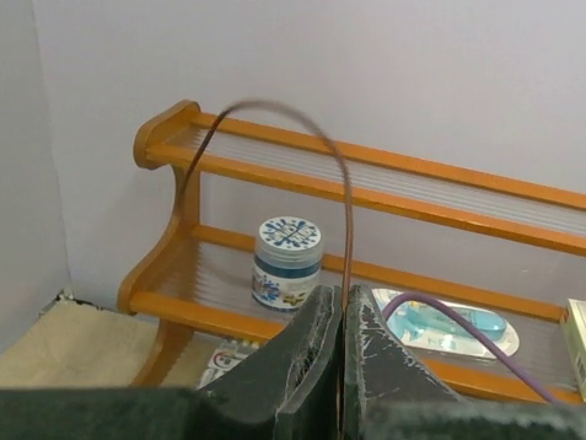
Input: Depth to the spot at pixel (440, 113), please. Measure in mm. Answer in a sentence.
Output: The spot at pixel (440, 113) has a depth from the camera of 514 mm.
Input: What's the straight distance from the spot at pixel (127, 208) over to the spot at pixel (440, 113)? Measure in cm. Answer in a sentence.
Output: The estimated distance from the spot at pixel (440, 113) to the spot at pixel (127, 208) is 40.3 cm.
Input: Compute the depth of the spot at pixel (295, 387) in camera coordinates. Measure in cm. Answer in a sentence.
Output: The camera sees the spot at pixel (295, 387) at a depth of 7.8 cm.
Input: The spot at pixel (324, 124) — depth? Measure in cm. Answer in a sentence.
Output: The estimated depth of the spot at pixel (324, 124) from the camera is 55.8 cm.
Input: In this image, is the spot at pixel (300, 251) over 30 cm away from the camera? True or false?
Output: True.
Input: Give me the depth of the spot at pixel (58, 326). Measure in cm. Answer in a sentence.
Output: The distance between the lens and the spot at pixel (58, 326) is 69.8 cm.
